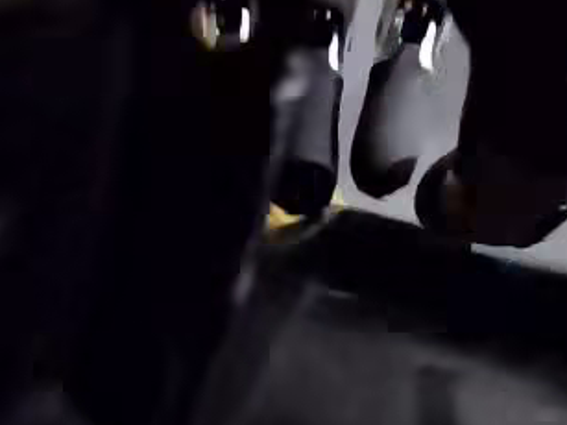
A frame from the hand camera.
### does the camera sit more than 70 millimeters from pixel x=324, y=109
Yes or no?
Yes

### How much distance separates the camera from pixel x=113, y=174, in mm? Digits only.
113

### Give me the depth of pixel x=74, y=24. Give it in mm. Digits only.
114

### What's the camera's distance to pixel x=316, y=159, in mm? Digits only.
98

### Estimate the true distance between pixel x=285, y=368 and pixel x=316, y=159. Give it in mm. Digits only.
45

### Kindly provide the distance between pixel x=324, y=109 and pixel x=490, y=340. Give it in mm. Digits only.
52

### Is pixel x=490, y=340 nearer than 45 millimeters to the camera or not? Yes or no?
No

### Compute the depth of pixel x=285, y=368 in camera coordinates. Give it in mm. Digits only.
117

